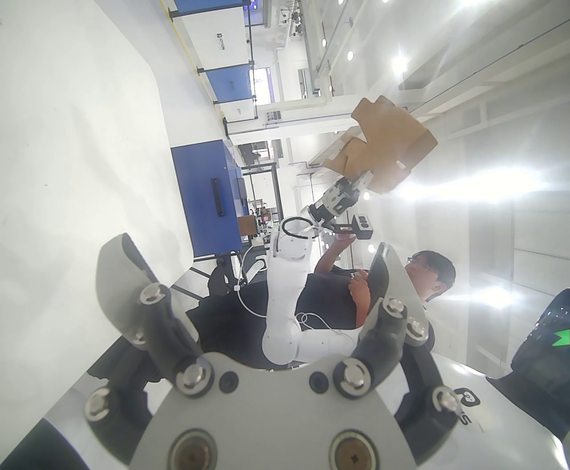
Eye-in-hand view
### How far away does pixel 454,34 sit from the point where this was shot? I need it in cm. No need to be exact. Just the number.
341

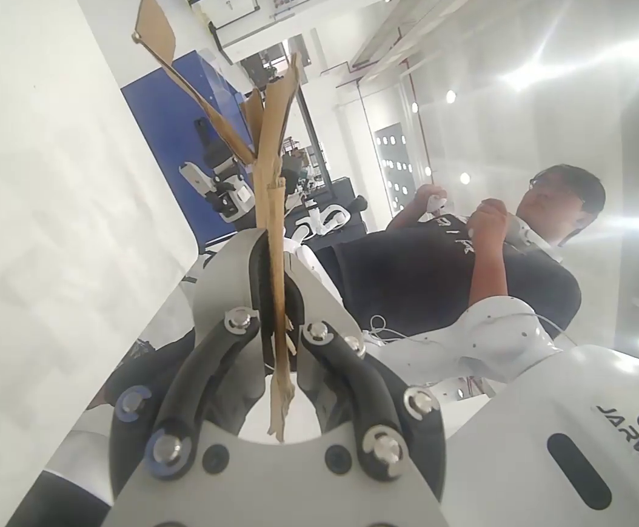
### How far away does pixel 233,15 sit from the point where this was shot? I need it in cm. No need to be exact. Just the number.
481

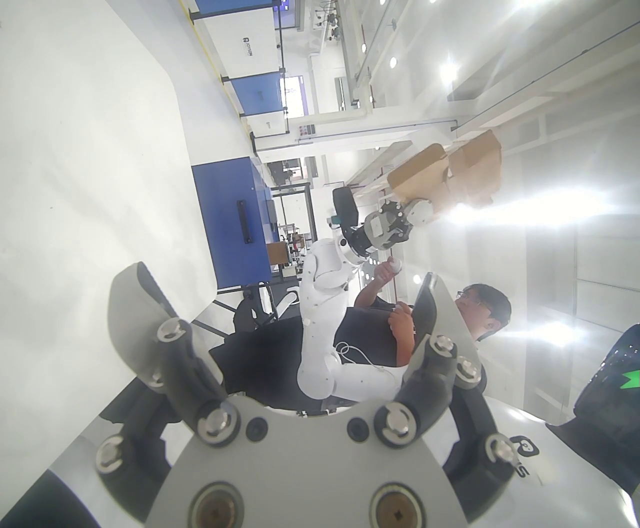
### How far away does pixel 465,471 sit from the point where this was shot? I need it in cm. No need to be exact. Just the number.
6

